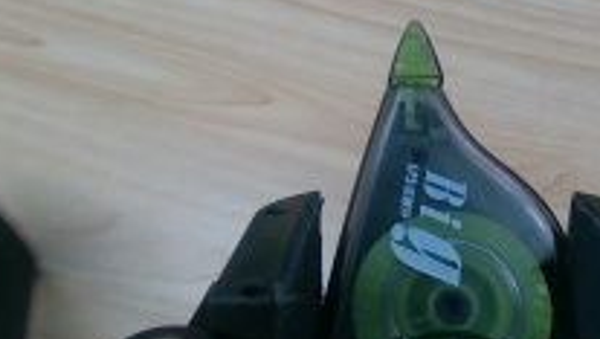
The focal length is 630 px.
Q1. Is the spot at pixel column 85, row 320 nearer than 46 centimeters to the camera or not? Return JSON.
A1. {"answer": true}

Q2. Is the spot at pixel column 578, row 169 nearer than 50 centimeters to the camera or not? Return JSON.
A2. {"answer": true}

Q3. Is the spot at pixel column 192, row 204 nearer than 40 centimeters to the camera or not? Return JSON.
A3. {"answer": true}

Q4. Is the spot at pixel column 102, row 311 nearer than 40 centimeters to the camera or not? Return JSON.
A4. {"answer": true}

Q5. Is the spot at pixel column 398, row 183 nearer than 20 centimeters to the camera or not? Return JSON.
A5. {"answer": true}

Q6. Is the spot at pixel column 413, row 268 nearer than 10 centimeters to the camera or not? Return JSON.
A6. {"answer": true}

